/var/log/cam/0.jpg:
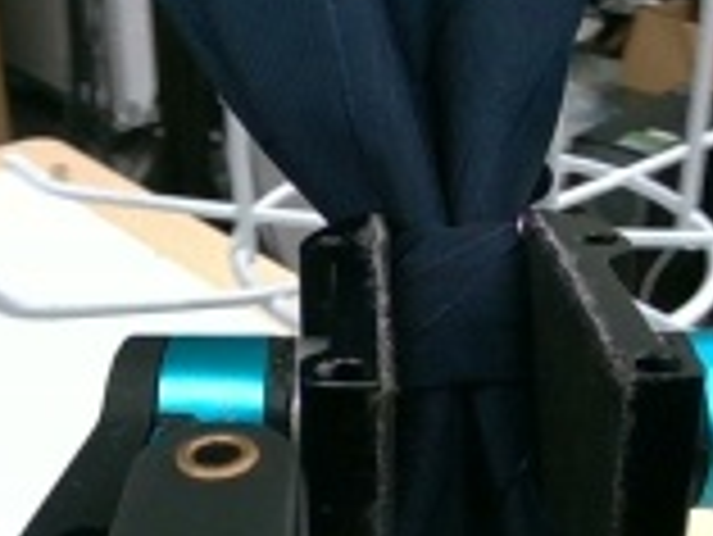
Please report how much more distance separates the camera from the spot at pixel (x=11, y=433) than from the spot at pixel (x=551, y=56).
around 35.6 centimeters
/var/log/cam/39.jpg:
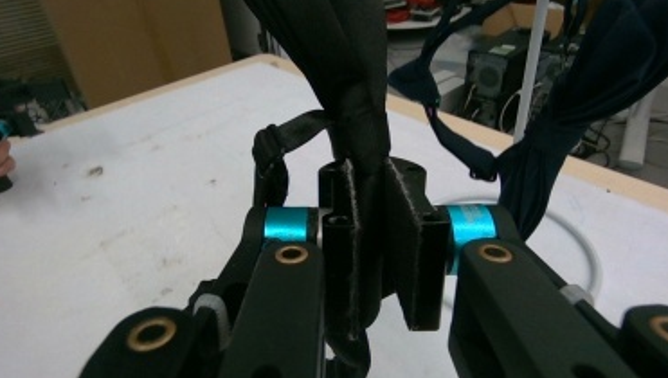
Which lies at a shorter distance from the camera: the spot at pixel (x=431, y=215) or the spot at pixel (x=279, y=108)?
the spot at pixel (x=431, y=215)
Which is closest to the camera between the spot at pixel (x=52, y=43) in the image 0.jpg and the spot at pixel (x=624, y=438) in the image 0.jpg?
the spot at pixel (x=624, y=438) in the image 0.jpg
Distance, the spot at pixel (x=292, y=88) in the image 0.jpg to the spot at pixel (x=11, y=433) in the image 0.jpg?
around 40.3 centimeters
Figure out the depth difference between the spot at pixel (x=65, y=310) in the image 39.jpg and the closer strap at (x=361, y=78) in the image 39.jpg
around 19.6 centimeters
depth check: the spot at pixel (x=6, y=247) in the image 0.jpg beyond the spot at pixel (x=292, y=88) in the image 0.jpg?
yes
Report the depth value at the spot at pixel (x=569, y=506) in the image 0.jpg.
around 9.0 centimeters
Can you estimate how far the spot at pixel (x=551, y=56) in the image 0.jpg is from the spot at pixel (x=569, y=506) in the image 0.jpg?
around 5.0 centimeters
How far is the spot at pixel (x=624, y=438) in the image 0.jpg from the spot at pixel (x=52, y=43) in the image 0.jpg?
around 249.2 centimeters
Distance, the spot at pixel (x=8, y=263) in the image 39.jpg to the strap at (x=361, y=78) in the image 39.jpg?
around 39.4 centimeters
